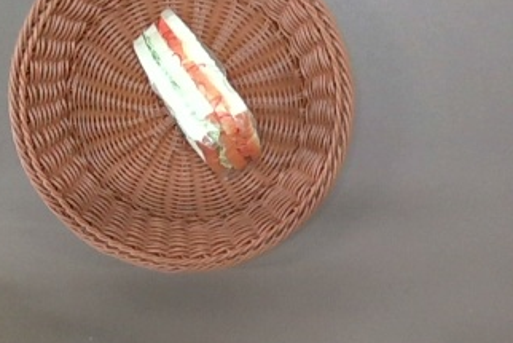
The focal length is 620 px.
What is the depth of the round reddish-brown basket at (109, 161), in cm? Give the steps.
Real size: about 29.2 cm
Edge pixels: (10, 98), (352, 98)
Size in pixels = 352 - 10 = 342 px
Distance = focal length * real size / size in pixels = 620 * 29.2 / 342 = 52.9 cm
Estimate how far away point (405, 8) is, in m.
0.562
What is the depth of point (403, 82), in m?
0.576
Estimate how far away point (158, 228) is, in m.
0.583
